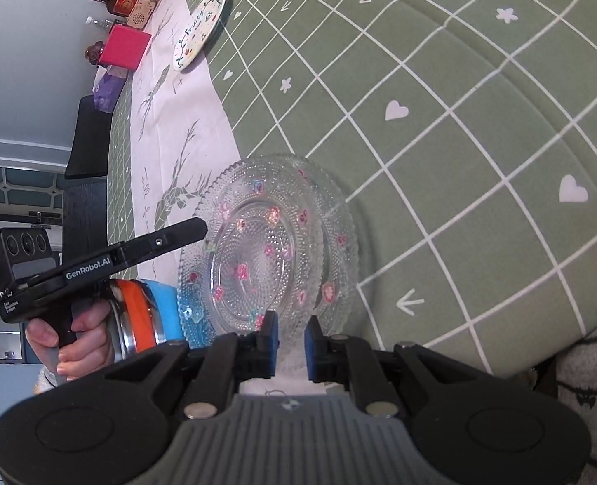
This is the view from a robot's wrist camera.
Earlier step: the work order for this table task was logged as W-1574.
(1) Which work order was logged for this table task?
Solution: The work order logged was W-1574.
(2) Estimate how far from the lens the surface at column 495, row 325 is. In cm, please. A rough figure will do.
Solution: 12 cm
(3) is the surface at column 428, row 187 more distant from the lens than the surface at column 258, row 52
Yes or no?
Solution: No
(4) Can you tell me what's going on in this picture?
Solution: Two hand-held grippers are being used at a table with a green and white patterned cloth, where clear textured plates with small pink and red decorations sit near the grippers.
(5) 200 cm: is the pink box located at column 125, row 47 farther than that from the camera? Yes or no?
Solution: No
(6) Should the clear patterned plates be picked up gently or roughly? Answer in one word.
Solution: Gently
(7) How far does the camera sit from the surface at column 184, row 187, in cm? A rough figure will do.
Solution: 34 cm
